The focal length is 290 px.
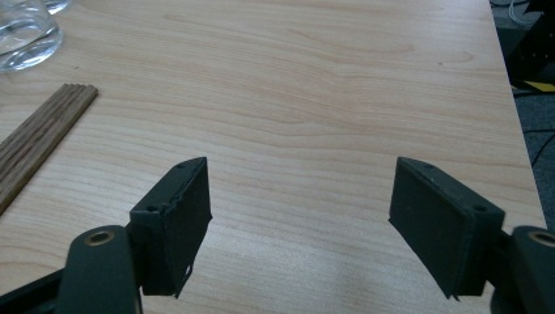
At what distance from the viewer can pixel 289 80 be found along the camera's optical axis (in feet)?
0.665

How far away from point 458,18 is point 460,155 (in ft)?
0.471

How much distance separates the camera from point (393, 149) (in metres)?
0.167

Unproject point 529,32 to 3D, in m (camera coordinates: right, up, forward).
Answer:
(0.972, 0.480, 1.087)

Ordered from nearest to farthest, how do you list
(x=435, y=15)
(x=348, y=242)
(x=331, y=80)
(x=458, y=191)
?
(x=458, y=191)
(x=348, y=242)
(x=331, y=80)
(x=435, y=15)

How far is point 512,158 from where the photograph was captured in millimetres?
160

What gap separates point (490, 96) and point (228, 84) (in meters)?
0.177

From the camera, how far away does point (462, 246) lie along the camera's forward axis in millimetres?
68

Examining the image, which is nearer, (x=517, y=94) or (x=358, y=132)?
(x=358, y=132)

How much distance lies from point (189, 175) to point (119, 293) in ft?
0.128

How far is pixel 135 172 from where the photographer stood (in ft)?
0.542

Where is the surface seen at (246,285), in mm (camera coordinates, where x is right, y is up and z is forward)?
(-14, -59, 129)

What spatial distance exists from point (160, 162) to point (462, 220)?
15.2 cm

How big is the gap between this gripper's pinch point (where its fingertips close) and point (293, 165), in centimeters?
5.1

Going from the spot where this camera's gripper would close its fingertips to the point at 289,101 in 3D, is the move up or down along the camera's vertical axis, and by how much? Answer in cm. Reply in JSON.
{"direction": "up", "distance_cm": 4.4}

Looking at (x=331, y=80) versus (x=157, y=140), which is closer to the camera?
(x=157, y=140)

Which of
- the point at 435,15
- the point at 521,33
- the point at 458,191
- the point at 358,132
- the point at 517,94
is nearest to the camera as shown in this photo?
the point at 458,191

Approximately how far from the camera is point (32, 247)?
14.3 cm

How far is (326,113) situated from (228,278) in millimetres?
114

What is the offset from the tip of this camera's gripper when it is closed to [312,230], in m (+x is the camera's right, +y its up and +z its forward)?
(0.009, -0.030, 0.030)

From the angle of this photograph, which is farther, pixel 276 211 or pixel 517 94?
pixel 517 94

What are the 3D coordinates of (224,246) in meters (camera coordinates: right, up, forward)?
(-0.026, -0.044, 0.139)

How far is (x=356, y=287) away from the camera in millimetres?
127

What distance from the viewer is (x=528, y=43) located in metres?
1.062

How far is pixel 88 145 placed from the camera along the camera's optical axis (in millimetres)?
178

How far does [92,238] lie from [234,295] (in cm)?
8.0

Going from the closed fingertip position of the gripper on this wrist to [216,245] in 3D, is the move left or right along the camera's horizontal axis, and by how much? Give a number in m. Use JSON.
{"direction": "left", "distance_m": 0.038}
